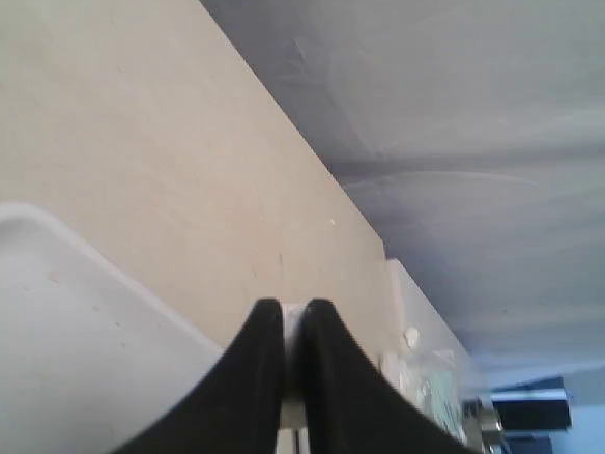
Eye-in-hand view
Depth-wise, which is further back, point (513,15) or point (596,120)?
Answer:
Point (596,120)
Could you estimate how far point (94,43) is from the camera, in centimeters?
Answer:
27.8cm
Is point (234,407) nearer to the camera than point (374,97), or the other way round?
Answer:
Point (234,407)
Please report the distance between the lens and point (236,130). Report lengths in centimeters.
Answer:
43.4cm
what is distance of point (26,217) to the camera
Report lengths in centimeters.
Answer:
20.3cm
